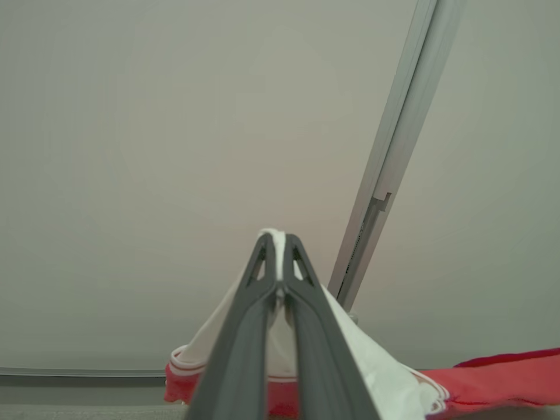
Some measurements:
Is pixel (x=467, y=34) further back in the scene than pixel (x=553, y=151)? Answer in JSON.
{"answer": false}
How much distance lies between pixel (x=209, y=276) and pixel (x=28, y=214), point to point in centimetres? Answer in JSON.
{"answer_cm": 26.9}
What depth does the camera see pixel (x=507, y=113) at in centimetres? Answer in JSON.
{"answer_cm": 44.1}
Less than 100 centimetres from the camera: is that where pixel (x=209, y=276) is? Answer in JSON.
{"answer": true}
Along the viewing direction, how far away is pixel (x=378, y=140) in centimetres? Answer in JSON.
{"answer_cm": 44.0}
please estimate depth for pixel (x=436, y=202)
Answer in centimetres. Answer in JSON.
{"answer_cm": 48.6}
